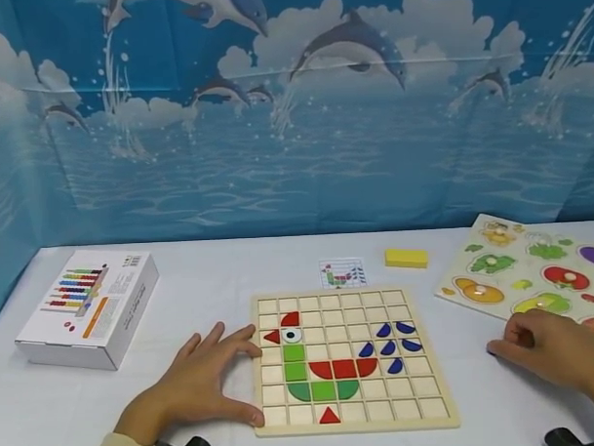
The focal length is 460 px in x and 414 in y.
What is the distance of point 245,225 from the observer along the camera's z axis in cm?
81.8

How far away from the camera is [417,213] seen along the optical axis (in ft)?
2.70

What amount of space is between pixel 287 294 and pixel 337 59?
367 mm

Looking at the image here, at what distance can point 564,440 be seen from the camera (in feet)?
1.57

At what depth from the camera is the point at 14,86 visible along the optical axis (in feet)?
1.95

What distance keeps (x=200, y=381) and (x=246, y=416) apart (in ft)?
0.22

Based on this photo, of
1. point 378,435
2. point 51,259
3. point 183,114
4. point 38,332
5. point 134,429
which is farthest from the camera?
point 51,259

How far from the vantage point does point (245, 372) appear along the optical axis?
0.58 meters

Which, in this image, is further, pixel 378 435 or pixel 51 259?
pixel 51 259

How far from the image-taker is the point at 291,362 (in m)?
0.58

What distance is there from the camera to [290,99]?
2.140 ft

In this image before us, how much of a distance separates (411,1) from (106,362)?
2.045ft

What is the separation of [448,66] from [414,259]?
1.000 ft

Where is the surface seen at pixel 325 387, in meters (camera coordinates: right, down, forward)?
(0.033, 0.218, 0.557)

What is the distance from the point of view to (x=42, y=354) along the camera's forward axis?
0.57 meters

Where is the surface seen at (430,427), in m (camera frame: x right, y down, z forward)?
(0.145, 0.248, 0.521)

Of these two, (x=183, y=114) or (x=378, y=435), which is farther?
(x=183, y=114)

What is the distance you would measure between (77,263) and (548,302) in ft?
2.18

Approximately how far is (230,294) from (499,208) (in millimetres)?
465

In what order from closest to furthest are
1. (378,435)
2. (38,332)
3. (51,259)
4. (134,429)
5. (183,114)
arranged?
(134,429), (378,435), (38,332), (183,114), (51,259)

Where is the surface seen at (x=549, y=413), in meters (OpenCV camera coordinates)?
(0.270, 0.230, 0.528)

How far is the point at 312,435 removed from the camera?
1.677 ft

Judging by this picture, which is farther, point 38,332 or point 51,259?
point 51,259
